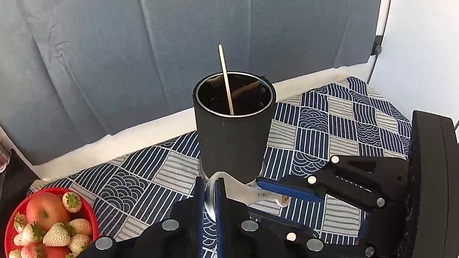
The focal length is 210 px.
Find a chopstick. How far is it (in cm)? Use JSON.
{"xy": [226, 78], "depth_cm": 29.7}
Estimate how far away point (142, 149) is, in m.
0.416
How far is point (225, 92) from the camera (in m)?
0.315
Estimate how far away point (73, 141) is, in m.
0.408
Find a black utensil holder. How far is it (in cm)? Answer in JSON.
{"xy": [232, 127], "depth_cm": 24.1}
